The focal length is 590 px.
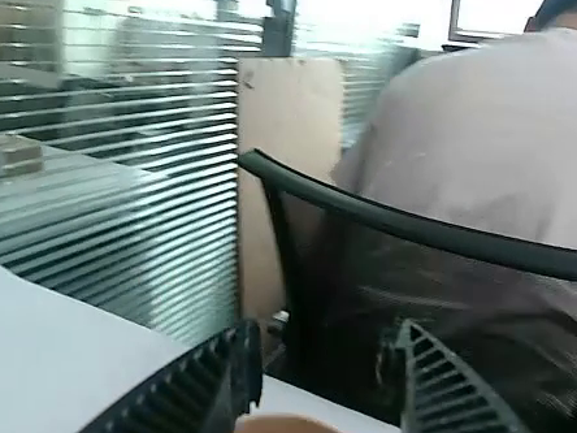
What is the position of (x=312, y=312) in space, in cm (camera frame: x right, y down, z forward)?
(3.3, 13.3, 80.8)

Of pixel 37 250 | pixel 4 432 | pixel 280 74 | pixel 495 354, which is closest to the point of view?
pixel 4 432

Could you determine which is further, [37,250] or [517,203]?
[37,250]

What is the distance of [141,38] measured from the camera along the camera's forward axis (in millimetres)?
1066

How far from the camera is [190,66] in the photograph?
1186 mm

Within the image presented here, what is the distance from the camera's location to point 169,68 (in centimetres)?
113.7

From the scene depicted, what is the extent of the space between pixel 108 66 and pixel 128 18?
0.312ft

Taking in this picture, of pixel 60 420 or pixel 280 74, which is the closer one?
pixel 60 420

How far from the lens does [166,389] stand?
0.343ft

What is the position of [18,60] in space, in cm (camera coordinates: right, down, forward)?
(-39.7, -22.9, 87.3)

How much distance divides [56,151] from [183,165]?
0.303 m

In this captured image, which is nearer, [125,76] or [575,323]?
[575,323]

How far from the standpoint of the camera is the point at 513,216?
2.272ft

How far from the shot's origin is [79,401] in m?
0.513

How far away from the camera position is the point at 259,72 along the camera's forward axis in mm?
1254

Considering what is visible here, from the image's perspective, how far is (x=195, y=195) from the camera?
1.248 metres

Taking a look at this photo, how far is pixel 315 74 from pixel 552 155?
847mm

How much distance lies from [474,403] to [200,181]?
3.891 ft

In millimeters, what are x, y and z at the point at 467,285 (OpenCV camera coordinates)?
(193, 75, 640)

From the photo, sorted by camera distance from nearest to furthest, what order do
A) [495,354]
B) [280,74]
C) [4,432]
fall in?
[4,432] < [495,354] < [280,74]

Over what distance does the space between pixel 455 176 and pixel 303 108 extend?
75.1 centimetres

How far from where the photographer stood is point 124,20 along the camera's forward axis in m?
1.029

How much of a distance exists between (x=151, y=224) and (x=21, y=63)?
0.386 m
